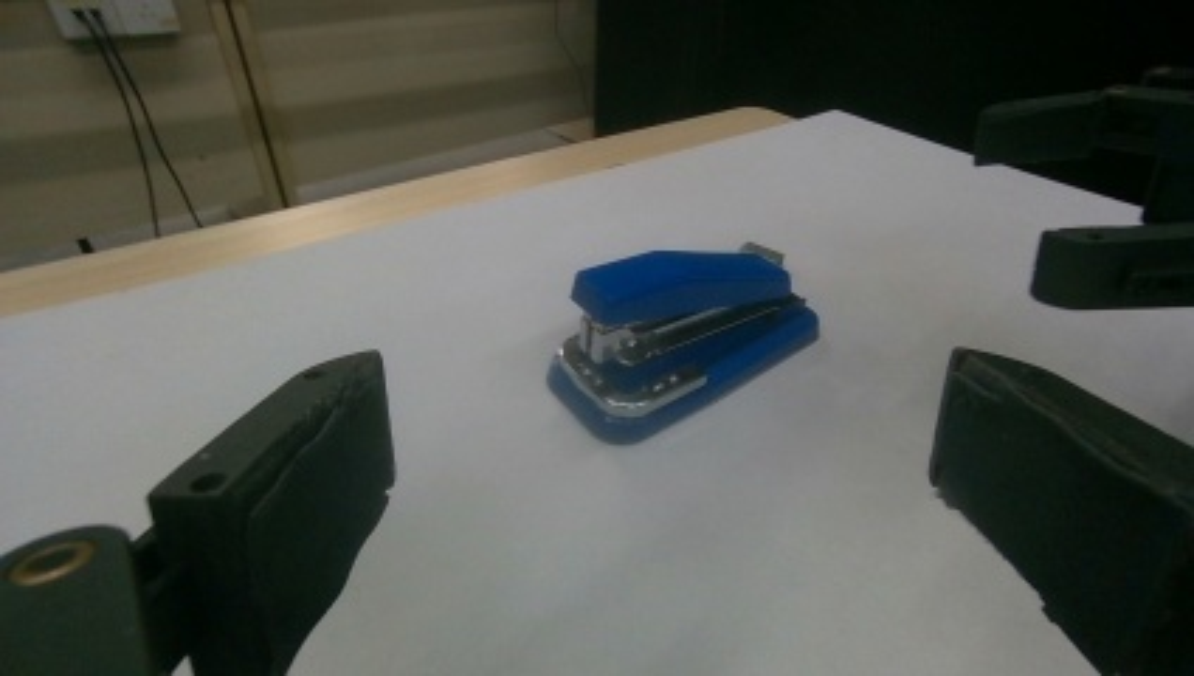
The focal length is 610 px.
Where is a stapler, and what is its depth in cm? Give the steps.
Location: (694, 319)
Edge pixels: (629, 257), (711, 401)
Size in pixels = sqrt((711 - 629)**2 + (401 - 257)**2) = 166 px
Real size ~ 7.1 cm
Depth = focal length * real size / size in pixels = 610 * 7.1 / 166 = 26.1 cm
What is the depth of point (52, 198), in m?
1.11
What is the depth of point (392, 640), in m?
0.18
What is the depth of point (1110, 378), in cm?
29.0
